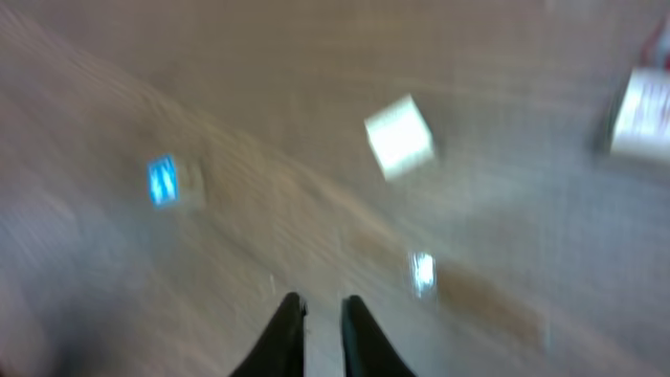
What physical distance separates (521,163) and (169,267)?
28.5cm

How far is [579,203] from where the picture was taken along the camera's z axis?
177 millimetres

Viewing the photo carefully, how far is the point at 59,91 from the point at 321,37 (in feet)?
1.252

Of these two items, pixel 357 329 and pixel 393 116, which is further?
pixel 393 116

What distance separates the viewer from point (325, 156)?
0.812 feet

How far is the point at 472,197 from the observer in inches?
7.89

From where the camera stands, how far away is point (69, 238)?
0.370 metres

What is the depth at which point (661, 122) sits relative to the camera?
0.474ft

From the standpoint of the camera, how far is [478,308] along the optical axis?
189 millimetres

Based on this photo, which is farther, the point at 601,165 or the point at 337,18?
the point at 337,18

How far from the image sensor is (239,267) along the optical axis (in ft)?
0.867

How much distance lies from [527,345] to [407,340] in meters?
0.063

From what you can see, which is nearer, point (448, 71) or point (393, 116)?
point (393, 116)

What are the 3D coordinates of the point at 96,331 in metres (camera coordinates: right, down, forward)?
(-0.228, 0.140, 0.325)

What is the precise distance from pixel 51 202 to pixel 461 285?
17.91 inches

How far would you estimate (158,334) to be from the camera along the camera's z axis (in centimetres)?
29.0

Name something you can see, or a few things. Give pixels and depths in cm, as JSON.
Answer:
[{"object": "pale cube", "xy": [399, 136], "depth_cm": 19.4}]

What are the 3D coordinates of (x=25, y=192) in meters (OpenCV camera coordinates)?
(-0.389, 0.006, 0.427)
